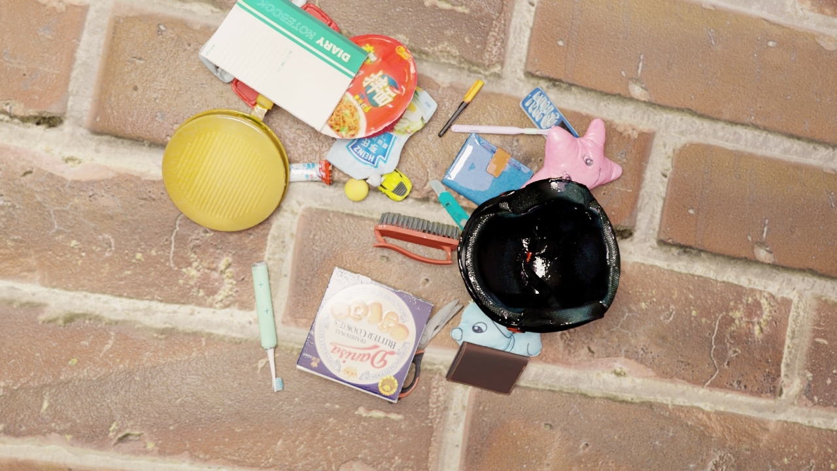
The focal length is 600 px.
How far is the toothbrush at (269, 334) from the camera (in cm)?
101.3
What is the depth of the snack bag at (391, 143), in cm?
101.1
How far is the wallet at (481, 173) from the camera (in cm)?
105.4
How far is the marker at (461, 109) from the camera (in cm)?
105.1
